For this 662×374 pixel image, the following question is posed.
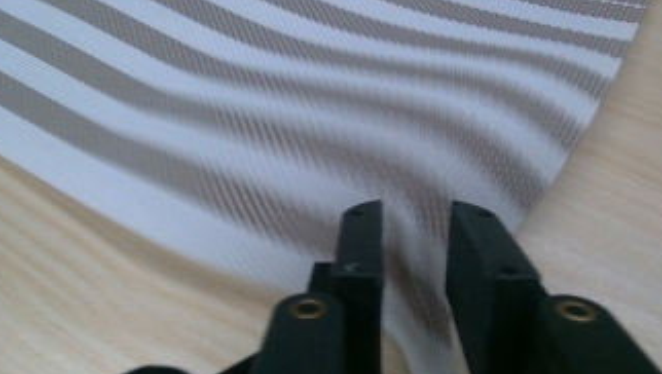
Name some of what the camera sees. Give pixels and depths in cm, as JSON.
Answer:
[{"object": "cloth", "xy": [276, 91], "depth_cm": 16.9}]

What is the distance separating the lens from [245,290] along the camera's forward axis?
0.139m

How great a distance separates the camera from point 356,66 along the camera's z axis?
171 mm

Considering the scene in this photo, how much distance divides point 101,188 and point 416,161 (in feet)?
0.350

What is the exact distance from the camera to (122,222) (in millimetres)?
153

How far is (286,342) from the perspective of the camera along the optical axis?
6.1 centimetres

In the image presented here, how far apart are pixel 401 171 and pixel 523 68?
0.220ft

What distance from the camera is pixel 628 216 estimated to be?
0.445 ft

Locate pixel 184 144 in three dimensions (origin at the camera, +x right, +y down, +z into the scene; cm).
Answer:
(-5.1, -1.5, 16.3)

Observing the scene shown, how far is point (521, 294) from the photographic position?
6.9 centimetres

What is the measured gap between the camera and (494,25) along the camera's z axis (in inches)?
6.85

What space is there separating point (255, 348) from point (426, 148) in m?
0.080

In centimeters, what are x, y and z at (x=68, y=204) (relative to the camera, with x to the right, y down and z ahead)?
(-8.8, 0.6, 15.8)

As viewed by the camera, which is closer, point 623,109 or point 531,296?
point 531,296

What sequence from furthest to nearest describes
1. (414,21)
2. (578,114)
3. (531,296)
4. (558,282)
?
(414,21) → (578,114) → (558,282) → (531,296)

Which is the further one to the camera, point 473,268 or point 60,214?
point 60,214

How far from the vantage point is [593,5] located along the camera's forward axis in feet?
0.571

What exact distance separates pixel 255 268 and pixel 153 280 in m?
0.033
